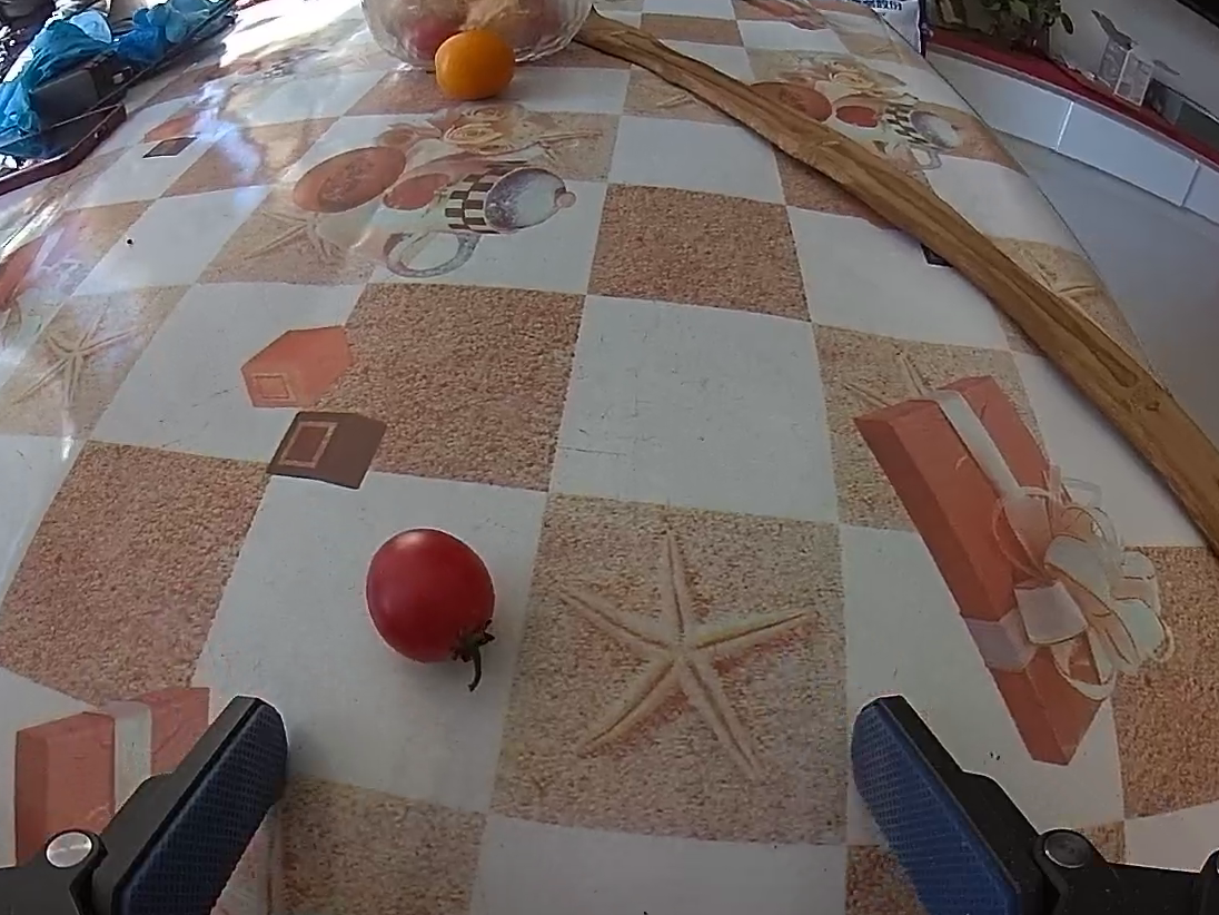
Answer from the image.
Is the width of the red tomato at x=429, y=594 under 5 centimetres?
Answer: yes
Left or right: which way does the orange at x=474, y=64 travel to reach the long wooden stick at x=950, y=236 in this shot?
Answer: right
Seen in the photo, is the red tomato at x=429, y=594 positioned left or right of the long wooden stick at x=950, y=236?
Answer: left
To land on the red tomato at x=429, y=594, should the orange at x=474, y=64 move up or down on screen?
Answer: down
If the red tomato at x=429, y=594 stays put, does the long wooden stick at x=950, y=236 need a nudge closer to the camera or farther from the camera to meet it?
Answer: closer
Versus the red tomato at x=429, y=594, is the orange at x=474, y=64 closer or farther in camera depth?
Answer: farther
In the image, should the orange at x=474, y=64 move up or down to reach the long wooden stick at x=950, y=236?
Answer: down
